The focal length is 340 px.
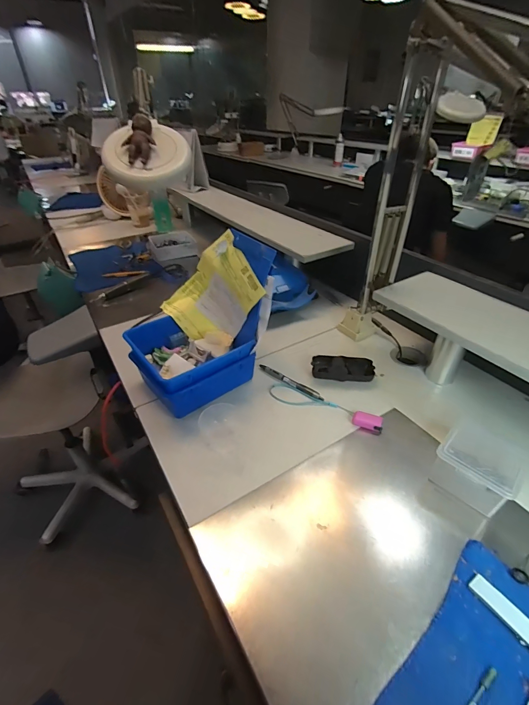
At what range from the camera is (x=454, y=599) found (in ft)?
1.144

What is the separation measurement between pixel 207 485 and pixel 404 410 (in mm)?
338

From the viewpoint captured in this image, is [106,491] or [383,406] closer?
[383,406]

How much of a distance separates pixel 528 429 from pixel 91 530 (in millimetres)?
1375

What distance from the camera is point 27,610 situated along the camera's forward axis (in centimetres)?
114.8

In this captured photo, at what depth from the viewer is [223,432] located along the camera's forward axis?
1.751 feet

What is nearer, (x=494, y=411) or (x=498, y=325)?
(x=494, y=411)

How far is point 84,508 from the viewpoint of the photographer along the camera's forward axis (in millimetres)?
1267

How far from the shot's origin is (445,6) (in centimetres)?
37.8

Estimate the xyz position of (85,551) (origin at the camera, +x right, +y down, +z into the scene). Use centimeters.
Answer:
(-64.7, 71.7, 122.6)

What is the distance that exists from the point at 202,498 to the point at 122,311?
660 millimetres

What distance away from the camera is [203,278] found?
0.637 m

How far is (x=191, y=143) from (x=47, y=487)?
57.25 inches

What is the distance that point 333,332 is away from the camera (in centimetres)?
74.9

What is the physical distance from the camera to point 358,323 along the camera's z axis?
0.720 m

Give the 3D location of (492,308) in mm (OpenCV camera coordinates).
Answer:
(475, -91, 706)

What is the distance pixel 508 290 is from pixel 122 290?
2.848ft

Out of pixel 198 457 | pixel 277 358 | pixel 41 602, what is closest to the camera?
pixel 198 457

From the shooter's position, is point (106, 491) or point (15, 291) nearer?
point (106, 491)

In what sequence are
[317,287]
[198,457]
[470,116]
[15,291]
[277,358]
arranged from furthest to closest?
[15,291]
[470,116]
[317,287]
[277,358]
[198,457]

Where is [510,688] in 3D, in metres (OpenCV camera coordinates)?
(0.215, 0.293, 0.297)

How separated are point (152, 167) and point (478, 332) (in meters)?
0.875

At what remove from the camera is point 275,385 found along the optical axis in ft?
1.986
